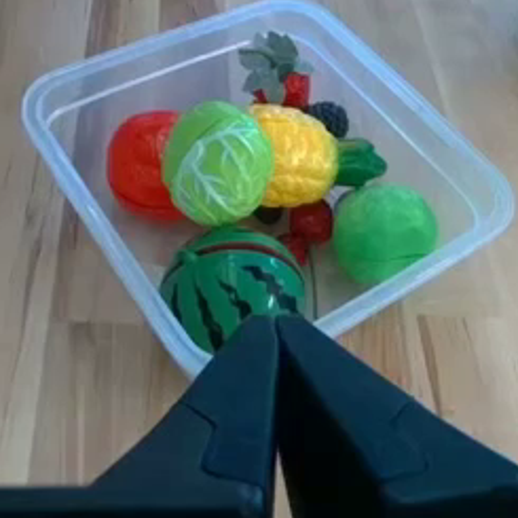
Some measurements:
width (the striped green melon ball seen at (218,153)): 0.047 m
range to the striped green melon ball seen at (218,153): 0.284 m
